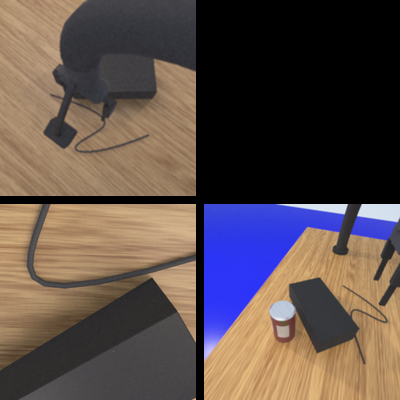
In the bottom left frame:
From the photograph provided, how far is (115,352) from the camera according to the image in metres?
0.21

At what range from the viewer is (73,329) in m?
0.26

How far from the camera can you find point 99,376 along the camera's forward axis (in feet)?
0.74

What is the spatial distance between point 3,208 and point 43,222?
0.117 feet

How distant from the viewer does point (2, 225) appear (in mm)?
201

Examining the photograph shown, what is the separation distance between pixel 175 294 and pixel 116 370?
109 mm

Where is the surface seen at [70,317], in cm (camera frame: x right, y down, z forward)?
(-3.2, 1.8, 26.4)

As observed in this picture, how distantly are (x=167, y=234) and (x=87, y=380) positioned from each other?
16.1cm

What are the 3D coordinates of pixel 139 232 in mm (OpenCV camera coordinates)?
(39, -66, 223)

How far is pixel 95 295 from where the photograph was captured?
0.25 m

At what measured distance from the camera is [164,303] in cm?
21.2

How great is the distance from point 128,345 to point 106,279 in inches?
2.80

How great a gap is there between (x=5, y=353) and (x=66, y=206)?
0.621 feet

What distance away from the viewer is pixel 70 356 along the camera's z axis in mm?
233

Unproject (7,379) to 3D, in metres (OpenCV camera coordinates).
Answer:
(-0.107, 0.092, 0.268)

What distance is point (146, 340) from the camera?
0.688 ft

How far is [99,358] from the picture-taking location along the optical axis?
0.703 feet
